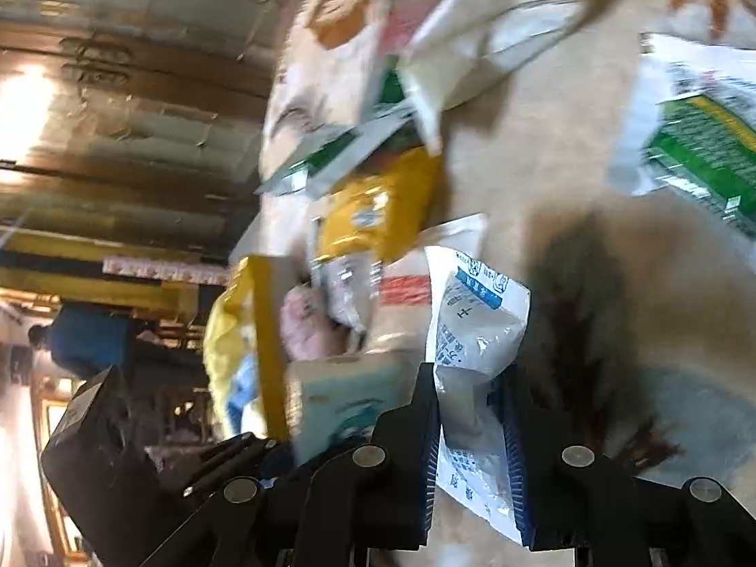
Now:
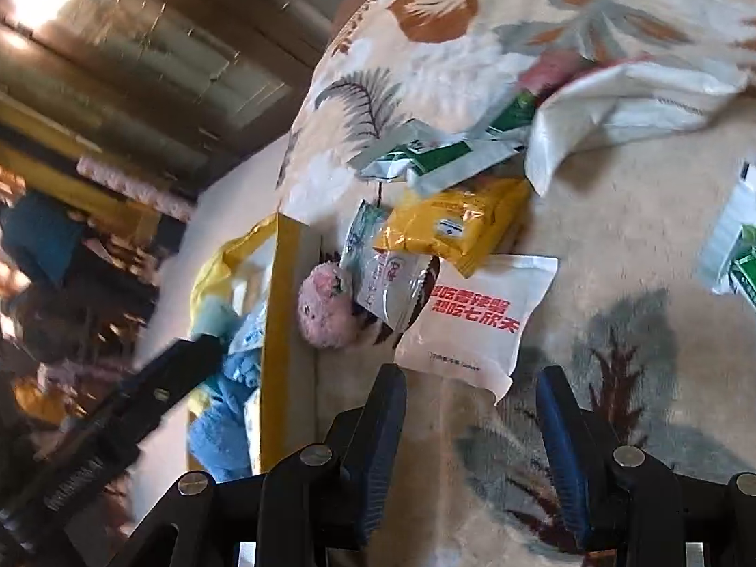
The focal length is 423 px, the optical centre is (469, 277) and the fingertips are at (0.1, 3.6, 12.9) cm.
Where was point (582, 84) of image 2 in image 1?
[429, 25]
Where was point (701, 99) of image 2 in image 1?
out of view
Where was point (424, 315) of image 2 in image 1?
[378, 312]
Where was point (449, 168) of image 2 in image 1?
[339, 161]
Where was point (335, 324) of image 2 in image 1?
[317, 342]
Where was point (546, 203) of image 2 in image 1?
[461, 159]
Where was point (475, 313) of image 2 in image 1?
[417, 295]
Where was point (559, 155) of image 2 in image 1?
[437, 106]
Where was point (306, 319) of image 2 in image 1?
[290, 346]
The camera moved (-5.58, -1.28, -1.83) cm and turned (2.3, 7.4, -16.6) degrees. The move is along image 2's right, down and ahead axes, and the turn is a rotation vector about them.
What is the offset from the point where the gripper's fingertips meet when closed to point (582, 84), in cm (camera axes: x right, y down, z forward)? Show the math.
In image 1: (429, 25)
Lens distortion: large, but it mostly cancels out here
With the camera's turn undone = (429, 25) rotated by (-2.3, -7.4, 16.6) degrees = (446, 36)
Disparity in x = 446 - 582 = -136 px
Pixels from centre = 446 - 469 = -23 px
Depth = (focal length * move right - pixels from centre * move ahead) / disparity = (423 * (-5.58) - (-23) * (-1.83)) / (-136) = (-2360.34 - 42.09) / (-136) = -2402.43 / (-136) = 17.7 cm
Right of the camera: about 5.2 cm
Down from the camera: about -9.0 cm
Offset = (right, down, depth) - fingertips = (5.2, -9.0, 17.7) - (0.1, 3.6, 12.9) = (5.1, -12.6, 4.8) cm
Between the fingers? no
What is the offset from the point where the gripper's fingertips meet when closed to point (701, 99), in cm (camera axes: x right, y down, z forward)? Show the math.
In image 1: out of view, so can't triangulate
Depth: about 15.1 cm
Right of the camera: about 10.0 cm
Down from the camera: about -7.7 cm
Offset = (right, down, depth) - fingertips = (10.0, -7.7, 15.1) - (0.1, 3.6, 12.9) = (9.9, -11.3, 2.2) cm
Between the fingers? no
